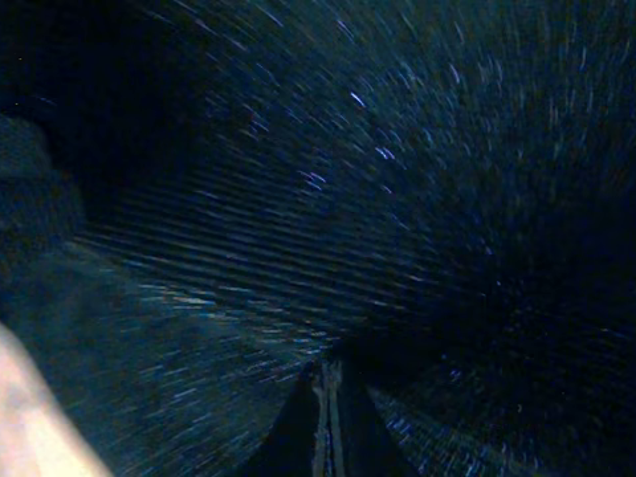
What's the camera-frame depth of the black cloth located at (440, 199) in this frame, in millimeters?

107

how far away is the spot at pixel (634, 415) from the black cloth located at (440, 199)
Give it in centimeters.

6.5

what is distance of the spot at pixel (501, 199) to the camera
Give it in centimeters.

10.1

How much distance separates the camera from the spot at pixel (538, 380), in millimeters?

102

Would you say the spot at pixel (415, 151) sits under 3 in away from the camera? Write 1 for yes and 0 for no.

0

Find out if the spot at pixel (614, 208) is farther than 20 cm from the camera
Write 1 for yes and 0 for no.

0

